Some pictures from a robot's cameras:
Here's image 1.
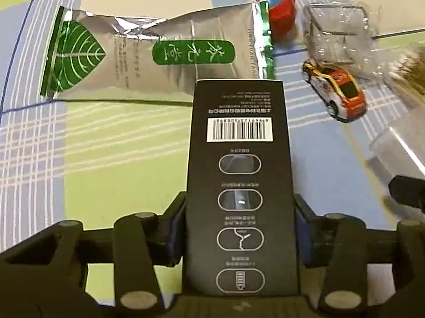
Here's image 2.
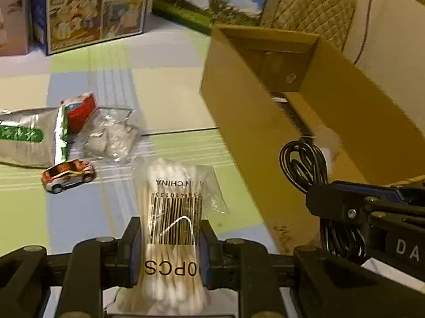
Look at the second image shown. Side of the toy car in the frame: left.
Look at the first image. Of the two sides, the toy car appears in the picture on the right.
